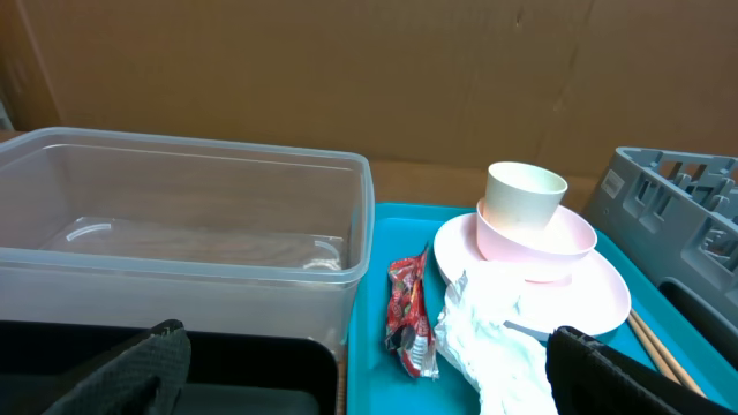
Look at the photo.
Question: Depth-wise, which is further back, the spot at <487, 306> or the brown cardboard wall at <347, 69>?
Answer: the brown cardboard wall at <347, 69>

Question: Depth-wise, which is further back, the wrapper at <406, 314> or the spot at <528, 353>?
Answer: the wrapper at <406, 314>

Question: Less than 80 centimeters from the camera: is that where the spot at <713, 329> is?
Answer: yes

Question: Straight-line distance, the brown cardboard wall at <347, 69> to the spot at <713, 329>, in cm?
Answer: 50 centimeters

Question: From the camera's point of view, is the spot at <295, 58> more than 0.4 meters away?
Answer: yes

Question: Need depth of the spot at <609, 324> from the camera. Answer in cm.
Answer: 31 centimeters

